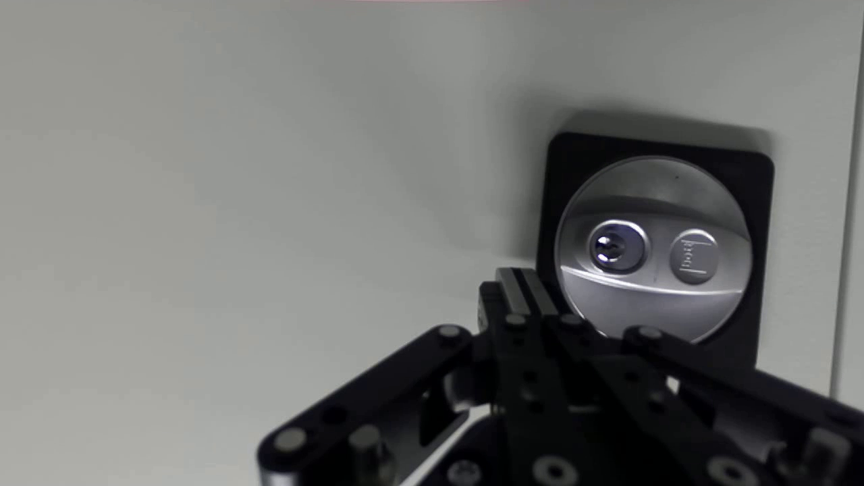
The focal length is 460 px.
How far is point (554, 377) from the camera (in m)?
0.095
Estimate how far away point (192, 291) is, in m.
0.199
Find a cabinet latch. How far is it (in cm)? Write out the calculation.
Pixel: (651, 250)
Edges: (539, 235), (765, 260)
Apparent size = √((765 - 539)² + (260 - 235)²) = 227 px
True size ≈ 8.7 cm
Distance from the camera = focal length × true size / apparent size = 460 × 8.7 / 227 = 17.6 cm
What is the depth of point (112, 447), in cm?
20.4
